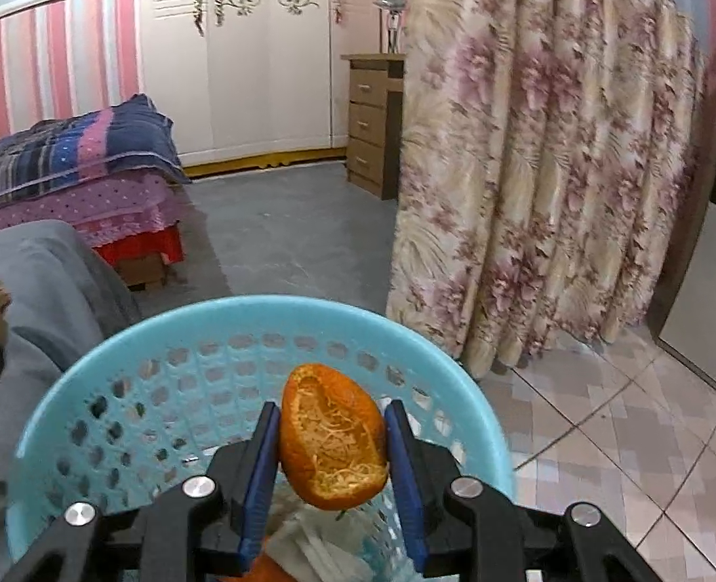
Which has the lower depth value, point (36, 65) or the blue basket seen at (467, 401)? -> The blue basket seen at (467, 401)
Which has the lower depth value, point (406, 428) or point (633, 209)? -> Point (406, 428)
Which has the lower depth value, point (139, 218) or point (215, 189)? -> Point (139, 218)
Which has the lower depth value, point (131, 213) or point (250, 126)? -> Point (131, 213)
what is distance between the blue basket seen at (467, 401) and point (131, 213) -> ~42.4 in
